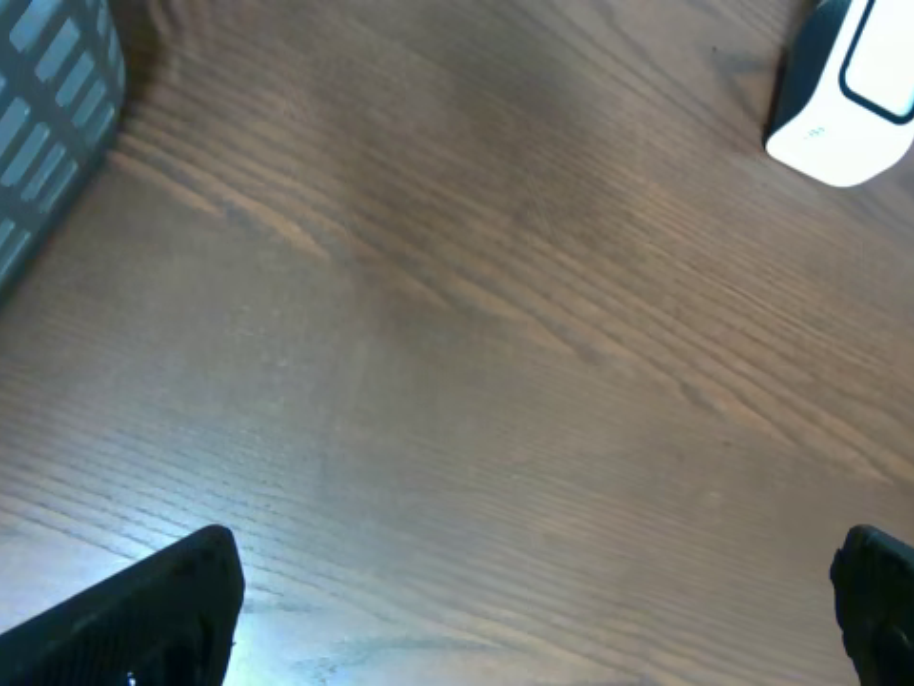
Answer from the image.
**Question:** what sideways move puts the gripper in line with the grey basket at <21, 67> (millimeters)? Roughly is fine. Spell it out.
**Answer:** left: one hundred sixty-seven millimetres

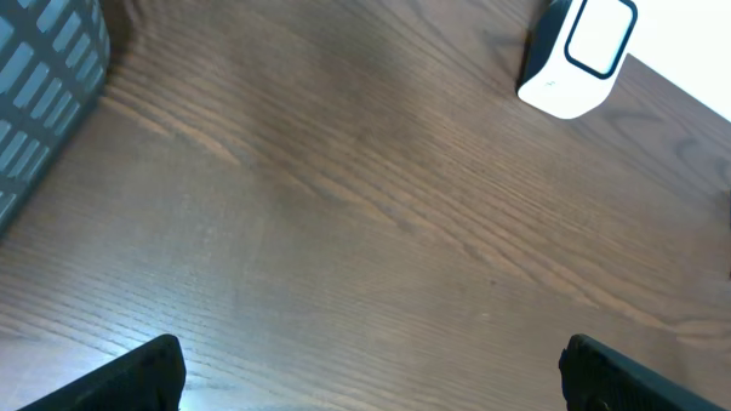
**Question:** what sideways move puts the gripper in line with the grey basket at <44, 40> (millimeters)? Roughly is fine. Spell it out.
**Answer:** left: one hundred sixty-six millimetres

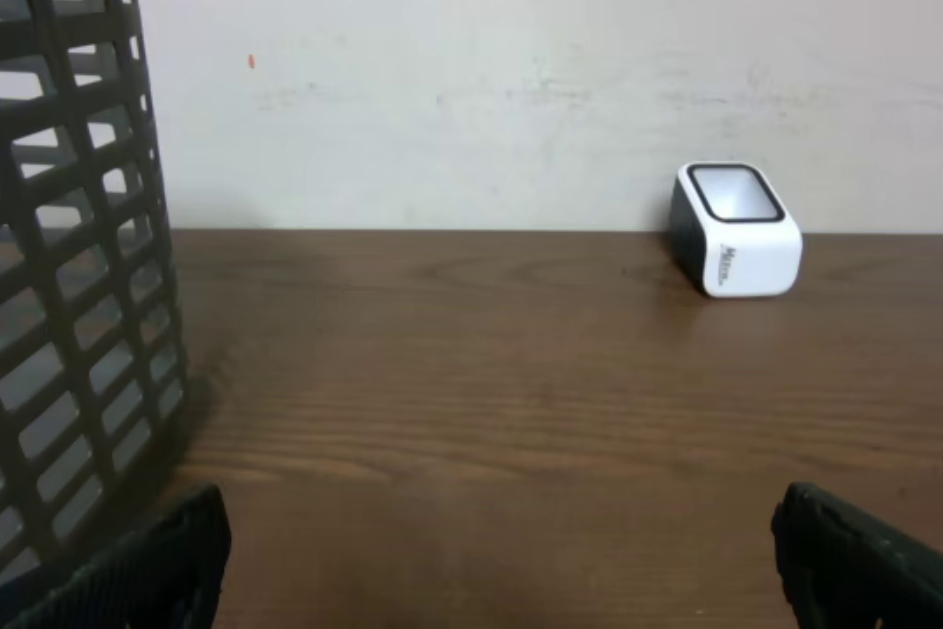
**Question:** what sideways move puts the gripper in line with the grey basket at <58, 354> (millimeters)? Roughly is fine. Spell it out.
**Answer:** left: one hundred sixty-three millimetres

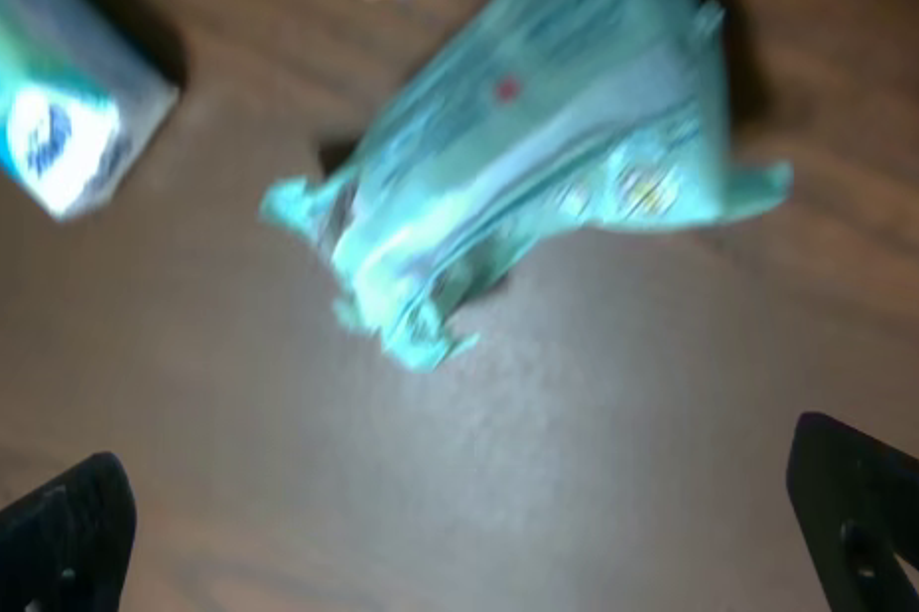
**Question:** what sideways move puts the gripper in line with the mint-green packet at <552, 134> (millimeters)? Roughly is fine. Spell it out.
**Answer:** right: twenty-three millimetres

